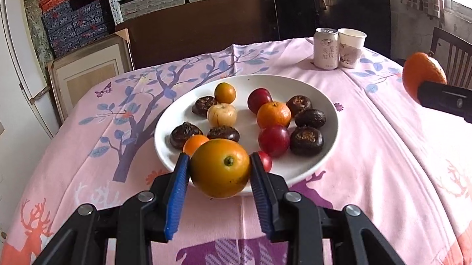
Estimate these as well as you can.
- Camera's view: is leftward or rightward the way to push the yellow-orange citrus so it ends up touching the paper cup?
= rightward
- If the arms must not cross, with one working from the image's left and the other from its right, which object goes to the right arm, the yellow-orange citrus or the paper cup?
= the paper cup
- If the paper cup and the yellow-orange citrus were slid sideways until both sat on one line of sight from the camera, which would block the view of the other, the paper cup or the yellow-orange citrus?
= the yellow-orange citrus
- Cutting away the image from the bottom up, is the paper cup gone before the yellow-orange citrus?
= no
